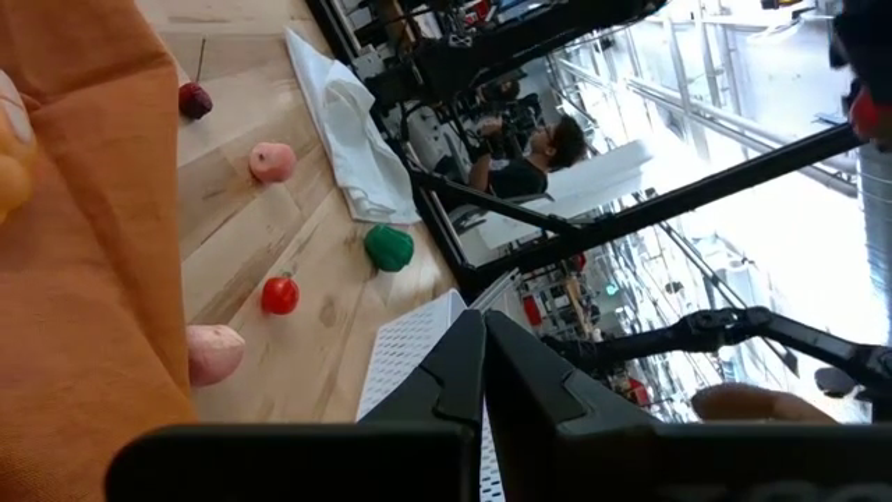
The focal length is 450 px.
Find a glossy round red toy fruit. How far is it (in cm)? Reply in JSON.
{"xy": [280, 294], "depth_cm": 30.3}
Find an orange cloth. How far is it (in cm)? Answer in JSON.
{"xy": [94, 375], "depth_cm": 15.5}
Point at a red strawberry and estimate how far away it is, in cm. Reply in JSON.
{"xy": [197, 103], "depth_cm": 29.1}
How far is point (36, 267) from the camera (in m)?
0.16
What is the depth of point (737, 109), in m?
3.44
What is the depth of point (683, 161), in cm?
383.5
